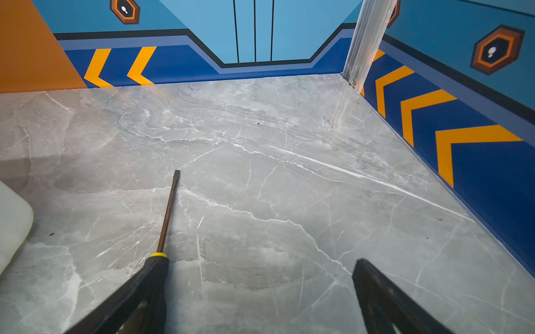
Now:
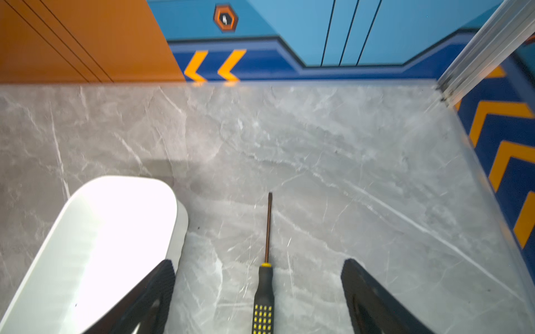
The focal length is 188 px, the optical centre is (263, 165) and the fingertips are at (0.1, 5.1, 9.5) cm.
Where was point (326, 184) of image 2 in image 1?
[249, 152]
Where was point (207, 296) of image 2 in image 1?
out of view
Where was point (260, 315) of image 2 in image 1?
out of view
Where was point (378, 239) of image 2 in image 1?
[314, 194]
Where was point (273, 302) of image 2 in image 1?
[166, 319]
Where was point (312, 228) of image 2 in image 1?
[232, 199]
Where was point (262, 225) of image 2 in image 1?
[161, 209]
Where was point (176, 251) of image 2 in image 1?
out of view
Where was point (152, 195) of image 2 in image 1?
out of view
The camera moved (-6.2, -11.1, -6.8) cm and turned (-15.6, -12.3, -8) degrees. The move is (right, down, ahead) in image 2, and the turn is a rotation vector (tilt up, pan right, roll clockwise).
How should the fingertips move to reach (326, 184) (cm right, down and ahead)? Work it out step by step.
Match in image 1: (249, 152)
Lens distortion: small
Corrected for the turn = (249, 152) rotated by (15.6, 12.3, 8) degrees = (296, 99)
Parallax in y = 99 − 184 = -85 px
Pixels from centre = 99 − 165 = -66 px
Depth = (focal length × move down − pixels from centre × move ahead) / parallax = (188 × (-11.1) − (-66) × (-6.8)) / (-85) = (-2086.8 − 448.8) / (-85) = -2535.6 / (-85) = 29.8 cm
Right of the camera = (x − centre x) × depth / focal length = (326 − 263) × 29.8 / 188 = 10.0 cm
Down from the camera = (y − centre y) × depth / focal length = (184 − 165) × 29.8 / 188 = 3.0 cm
From the fingertips = (right, down, depth) − fingertips = (10.0, 3.0, 29.8) − (0.1, 5.1, 9.5) = (9.9, -2.1, 20.3) cm
Between the fingers? no
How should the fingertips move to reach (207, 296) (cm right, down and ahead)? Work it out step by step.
Match in image 1: out of view, so can't triangulate
Estimated depth ≈ 25.2 cm
Right of the camera ≈ -7.5 cm
Down from the camera ≈ 16.5 cm
From the fingertips = (right, down, depth) − fingertips = (-7.5, 16.5, 25.2) − (0.1, 5.1, 9.5) = (-7.6, 11.4, 15.7) cm
Between the fingers? no
